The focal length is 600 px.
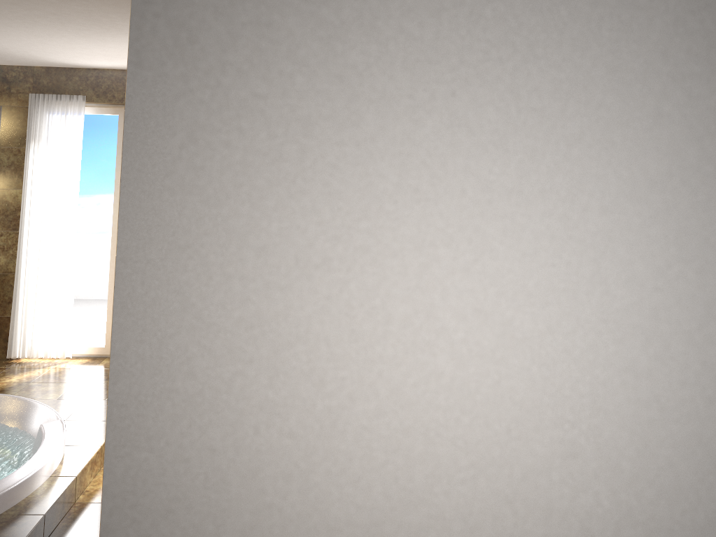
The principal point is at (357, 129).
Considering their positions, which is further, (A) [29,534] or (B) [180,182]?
(A) [29,534]

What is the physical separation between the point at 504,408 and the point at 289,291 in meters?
0.61

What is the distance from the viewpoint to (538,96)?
1.56 metres

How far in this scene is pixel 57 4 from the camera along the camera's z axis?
3226 mm

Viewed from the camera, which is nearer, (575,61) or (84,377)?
(575,61)

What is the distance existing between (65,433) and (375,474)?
99.6 inches

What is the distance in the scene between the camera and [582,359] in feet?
4.99

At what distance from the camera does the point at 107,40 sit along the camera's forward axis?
4.12 m

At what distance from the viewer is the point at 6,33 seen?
3.97 metres

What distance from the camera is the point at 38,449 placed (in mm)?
3055

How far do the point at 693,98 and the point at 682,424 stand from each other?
830mm

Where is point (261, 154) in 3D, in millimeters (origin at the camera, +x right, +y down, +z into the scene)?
(-241, 62, 1516)

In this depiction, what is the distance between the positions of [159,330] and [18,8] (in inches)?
102

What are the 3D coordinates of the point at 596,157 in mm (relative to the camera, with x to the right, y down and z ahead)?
(616, 73, 1560)

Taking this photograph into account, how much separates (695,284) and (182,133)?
1.36m

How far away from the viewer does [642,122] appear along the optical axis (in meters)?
1.57

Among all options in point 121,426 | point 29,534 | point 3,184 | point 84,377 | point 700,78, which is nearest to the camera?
point 121,426

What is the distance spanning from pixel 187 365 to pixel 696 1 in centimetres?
161

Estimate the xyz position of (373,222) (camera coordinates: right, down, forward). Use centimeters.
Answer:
(4, 23, 152)

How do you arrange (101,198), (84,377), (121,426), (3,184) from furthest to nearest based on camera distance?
1. (101,198)
2. (3,184)
3. (84,377)
4. (121,426)

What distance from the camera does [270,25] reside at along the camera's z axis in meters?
1.54

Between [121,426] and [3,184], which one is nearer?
[121,426]

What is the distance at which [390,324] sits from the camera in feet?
4.93
